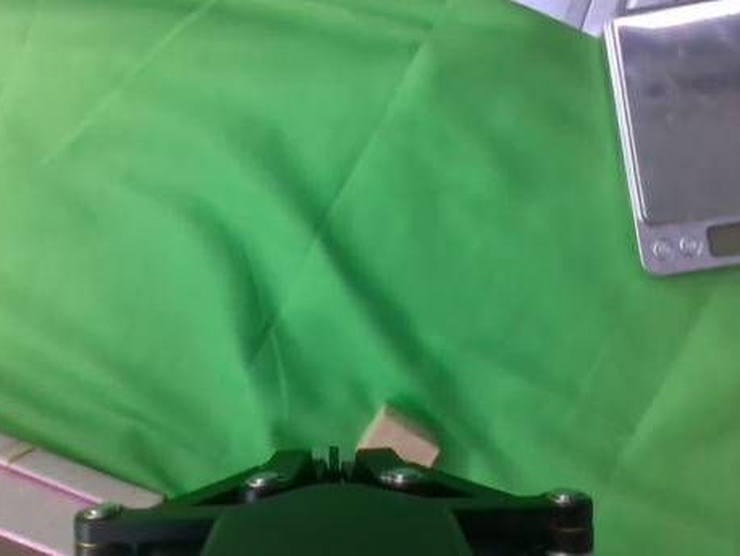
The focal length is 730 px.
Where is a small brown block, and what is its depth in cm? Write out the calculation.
Location: (395, 433)
Endpoints: (370, 425), (435, 457)
Apparent size = sqrt((435 - 370)^2 + (457 - 425)^2) = 72 px
True size: about 3.3 cm
Distance = focal length * true size / apparent size = 730 * 3.3 / 72 = 33.5 cm
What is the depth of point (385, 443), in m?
0.335
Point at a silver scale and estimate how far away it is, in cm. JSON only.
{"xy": [732, 57], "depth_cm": 34.3}
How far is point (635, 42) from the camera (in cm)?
34.8
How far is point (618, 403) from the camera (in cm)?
35.4
